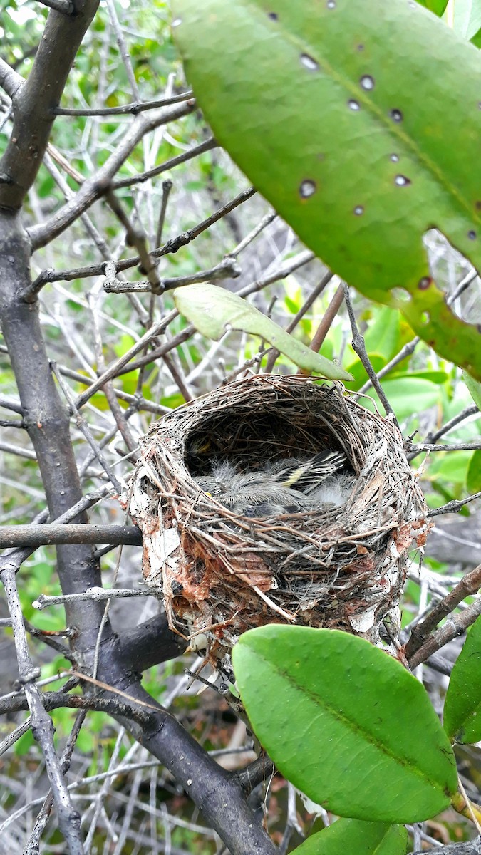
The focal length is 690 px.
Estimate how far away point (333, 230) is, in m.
0.13
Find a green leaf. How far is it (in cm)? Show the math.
Location: (345, 722)
Edge pixels: (241, 637), (445, 806)
Span in the image = sqrt((445 - 241)^2 + (806 - 637)^2) = 265 px
Actual span ≈ 6.0 cm
Distance = focal length * actual span / span in the image = 690 * 6.0 / 265 = 15.6 cm
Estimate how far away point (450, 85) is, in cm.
12.8
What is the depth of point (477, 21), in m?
0.21
